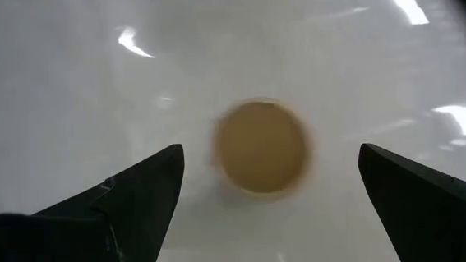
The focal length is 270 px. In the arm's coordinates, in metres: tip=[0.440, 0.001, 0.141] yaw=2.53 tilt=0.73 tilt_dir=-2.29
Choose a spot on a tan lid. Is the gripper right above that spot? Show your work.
Tan lid: pixel (261, 146)
Going straight down, the gripper lands at: (265, 172)
Gap right in the picture ≈ -0.002 m
Gap up in the picture ≈ 0.015 m
Picture right, in the arm's axes = (cos(yaw), sin(yaw)) = (cos(2.53), sin(2.53)) = (-0.819, 0.574)
Picture up, in the arm's axes = (-sin(yaw), cos(yaw)) = (-0.574, -0.819)
Move = gap right × picture right + gap up × picture up = -0.002 × (-0.819, 0.574) + 0.015 × (-0.574, -0.819) = (-0.007, -0.013) m
Goal = tip + move = (0.440, 0.001) + (-0.007, -0.013) = (0.433, -0.012) m
Length of the move = √((-0.007)² + (-0.013)²) = 0.015 m
Lined up (within 0.02 m)? 0.015 < 0.02, so yes
